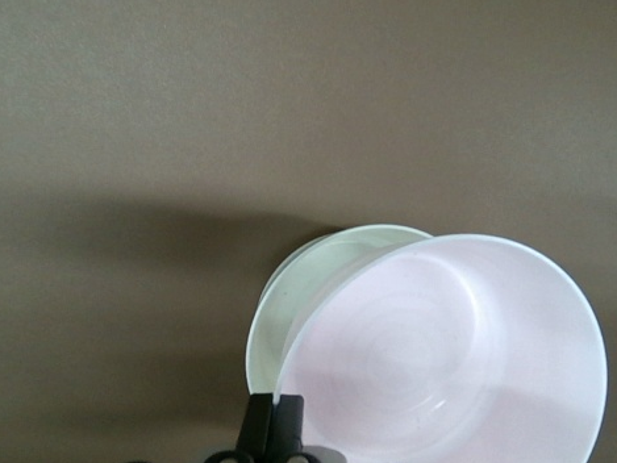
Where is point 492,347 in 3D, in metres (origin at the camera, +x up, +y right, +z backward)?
(-0.047, 0.075, -0.206)

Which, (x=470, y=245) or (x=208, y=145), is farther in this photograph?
(x=208, y=145)

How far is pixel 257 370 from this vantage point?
0.822ft

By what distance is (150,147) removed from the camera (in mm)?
237

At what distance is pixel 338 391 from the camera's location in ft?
0.678

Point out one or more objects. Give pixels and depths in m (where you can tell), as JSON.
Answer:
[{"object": "white bowl", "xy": [300, 292]}, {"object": "pink bowl", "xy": [461, 371], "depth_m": 0.211}]

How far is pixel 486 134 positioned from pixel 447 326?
123mm

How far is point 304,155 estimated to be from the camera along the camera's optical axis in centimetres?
25.6

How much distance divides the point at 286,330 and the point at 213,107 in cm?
11.0

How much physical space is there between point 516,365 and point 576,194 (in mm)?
150

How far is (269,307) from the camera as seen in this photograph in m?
0.249

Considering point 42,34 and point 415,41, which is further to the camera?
point 415,41

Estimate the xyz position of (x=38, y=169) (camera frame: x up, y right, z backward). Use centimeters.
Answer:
(2.8, -12.1, -22.7)

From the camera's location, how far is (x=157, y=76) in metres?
0.232

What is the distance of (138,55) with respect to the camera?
228 mm

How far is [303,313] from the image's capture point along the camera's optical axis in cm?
16.9

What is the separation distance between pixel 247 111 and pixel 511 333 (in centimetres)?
15.3

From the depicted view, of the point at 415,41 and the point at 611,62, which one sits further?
the point at 611,62
